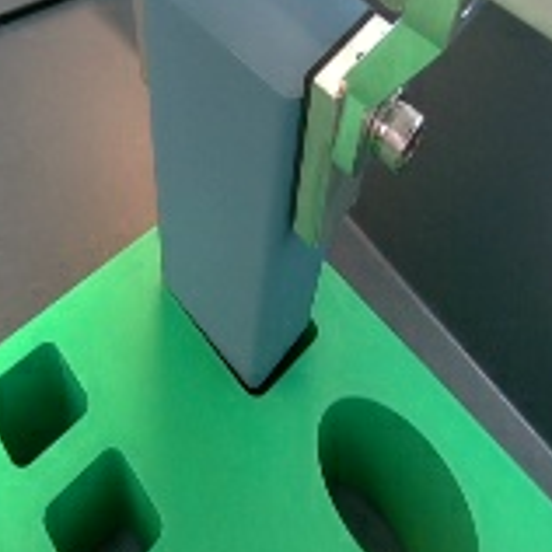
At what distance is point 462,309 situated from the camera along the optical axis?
0.888 feet

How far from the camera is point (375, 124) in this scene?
110 millimetres

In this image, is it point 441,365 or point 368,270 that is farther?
point 368,270

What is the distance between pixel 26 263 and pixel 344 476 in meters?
0.166

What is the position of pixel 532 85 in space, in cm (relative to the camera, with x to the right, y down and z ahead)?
(10.5, -5.9, 23.2)

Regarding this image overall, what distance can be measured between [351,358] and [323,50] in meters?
0.106

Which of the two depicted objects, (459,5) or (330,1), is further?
(330,1)

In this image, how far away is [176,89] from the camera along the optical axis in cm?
13.2

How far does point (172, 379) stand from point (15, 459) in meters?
0.070

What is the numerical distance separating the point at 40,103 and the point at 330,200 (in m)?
0.250

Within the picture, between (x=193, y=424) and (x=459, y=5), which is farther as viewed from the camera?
(x=193, y=424)

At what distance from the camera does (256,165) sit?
4.93 inches

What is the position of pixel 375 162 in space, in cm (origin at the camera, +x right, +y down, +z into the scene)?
(5.1, -4.5, 28.8)

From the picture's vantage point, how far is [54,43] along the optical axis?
344 millimetres

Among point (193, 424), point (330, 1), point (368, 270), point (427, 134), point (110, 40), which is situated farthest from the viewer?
point (110, 40)

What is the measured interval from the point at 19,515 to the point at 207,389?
65 millimetres

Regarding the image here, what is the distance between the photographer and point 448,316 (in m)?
0.276

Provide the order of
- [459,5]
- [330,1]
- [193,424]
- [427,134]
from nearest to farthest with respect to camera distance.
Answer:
[459,5], [330,1], [193,424], [427,134]

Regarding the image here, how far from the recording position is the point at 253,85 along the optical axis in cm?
11.2

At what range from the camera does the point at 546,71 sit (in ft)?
0.747

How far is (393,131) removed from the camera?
0.109 metres

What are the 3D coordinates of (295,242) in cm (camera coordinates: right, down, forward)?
(0.5, -0.7, 15.1)

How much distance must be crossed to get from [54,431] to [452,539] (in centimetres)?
14.9
